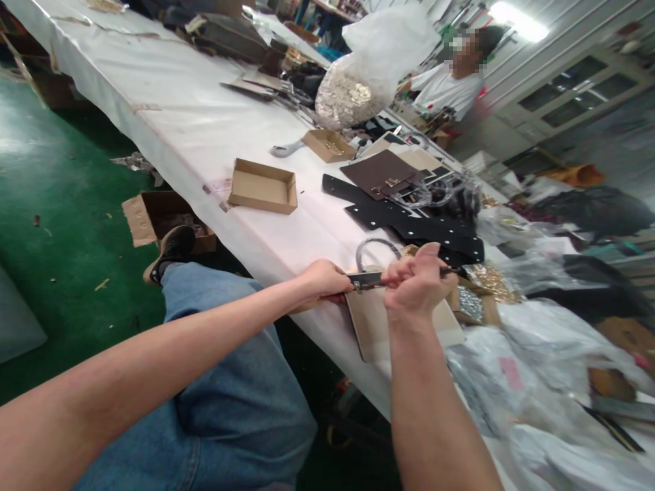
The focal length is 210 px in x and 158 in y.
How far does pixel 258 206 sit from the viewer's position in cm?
44.6

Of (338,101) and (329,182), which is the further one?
(338,101)

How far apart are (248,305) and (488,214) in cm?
106.4

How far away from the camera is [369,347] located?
389 mm

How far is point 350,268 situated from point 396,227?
24.9cm

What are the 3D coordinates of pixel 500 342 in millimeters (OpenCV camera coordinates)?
(369, 285, 570)

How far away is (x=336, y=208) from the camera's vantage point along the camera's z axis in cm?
60.0

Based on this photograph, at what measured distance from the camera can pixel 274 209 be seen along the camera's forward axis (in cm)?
46.9

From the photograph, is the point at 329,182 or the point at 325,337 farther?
the point at 329,182

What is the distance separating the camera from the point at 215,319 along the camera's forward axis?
0.200 metres

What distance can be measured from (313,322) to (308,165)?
578 mm

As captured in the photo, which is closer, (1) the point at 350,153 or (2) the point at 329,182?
(2) the point at 329,182

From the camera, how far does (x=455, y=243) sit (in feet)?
2.201

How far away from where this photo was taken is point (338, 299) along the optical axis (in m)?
0.427

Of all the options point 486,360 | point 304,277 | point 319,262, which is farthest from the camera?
point 486,360

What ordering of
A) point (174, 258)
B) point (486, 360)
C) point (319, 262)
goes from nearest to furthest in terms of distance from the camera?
point (319, 262), point (486, 360), point (174, 258)

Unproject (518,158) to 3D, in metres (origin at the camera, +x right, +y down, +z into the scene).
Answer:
(2.545, -1.580, 3.593)

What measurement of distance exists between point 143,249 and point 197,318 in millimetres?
997

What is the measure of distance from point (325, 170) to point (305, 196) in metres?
0.192

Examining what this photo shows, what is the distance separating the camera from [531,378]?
1.873 feet

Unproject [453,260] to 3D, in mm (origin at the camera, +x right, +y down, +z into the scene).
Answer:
(341, 55, 694)

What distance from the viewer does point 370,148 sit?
813 mm

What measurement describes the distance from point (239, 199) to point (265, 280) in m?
0.250
